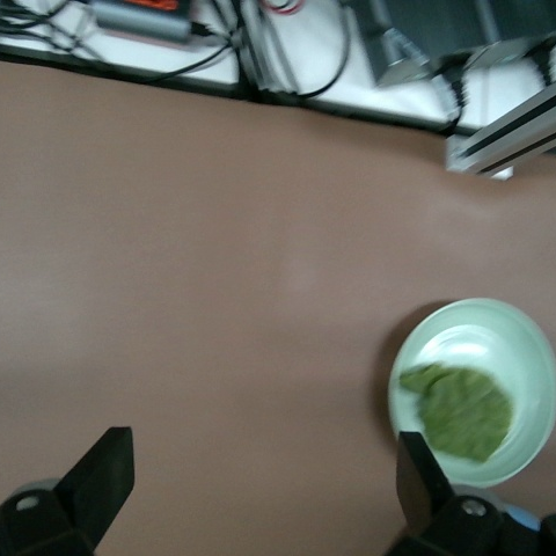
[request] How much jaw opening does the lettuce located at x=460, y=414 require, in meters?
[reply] About 0.098 meters.
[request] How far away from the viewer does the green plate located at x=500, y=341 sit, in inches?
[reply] About 19.8 inches.
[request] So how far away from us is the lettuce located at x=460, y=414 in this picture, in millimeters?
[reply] About 475 millimeters.
